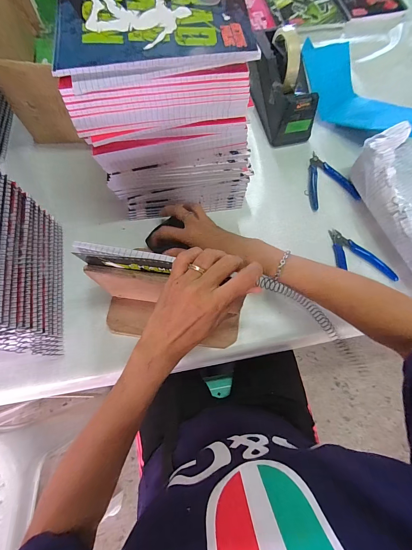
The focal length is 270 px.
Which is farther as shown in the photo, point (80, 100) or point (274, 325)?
point (274, 325)

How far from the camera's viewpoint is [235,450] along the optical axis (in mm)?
334

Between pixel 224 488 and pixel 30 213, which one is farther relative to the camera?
pixel 30 213

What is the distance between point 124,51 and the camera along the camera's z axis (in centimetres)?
26.8

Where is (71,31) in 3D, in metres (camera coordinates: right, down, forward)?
(-0.137, -0.249, 0.277)

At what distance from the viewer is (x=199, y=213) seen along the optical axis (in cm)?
42.2

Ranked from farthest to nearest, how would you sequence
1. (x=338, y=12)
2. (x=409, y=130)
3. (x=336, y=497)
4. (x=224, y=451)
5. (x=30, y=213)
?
(x=338, y=12), (x=409, y=130), (x=30, y=213), (x=224, y=451), (x=336, y=497)

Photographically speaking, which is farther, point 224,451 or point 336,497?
point 224,451

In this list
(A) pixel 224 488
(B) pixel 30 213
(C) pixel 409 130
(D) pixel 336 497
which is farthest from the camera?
(C) pixel 409 130

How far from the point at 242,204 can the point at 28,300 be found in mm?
356

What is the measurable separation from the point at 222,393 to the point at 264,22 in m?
0.84

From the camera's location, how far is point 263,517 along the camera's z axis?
0.23 metres

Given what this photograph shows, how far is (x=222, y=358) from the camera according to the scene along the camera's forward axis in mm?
421

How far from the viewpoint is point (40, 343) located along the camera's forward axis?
13.94 inches

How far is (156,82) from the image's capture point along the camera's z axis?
0.928ft

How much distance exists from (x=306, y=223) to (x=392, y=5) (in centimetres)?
61.4

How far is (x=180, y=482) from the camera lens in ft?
0.93

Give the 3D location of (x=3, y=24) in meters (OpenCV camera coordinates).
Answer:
(-0.330, -0.408, 0.442)

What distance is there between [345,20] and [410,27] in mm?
141

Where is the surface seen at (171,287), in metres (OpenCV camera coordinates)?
(-0.035, 0.013, 0.275)

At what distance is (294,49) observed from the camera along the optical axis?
44.8cm

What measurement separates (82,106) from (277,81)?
1.176ft

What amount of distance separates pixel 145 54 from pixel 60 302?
34.0 centimetres
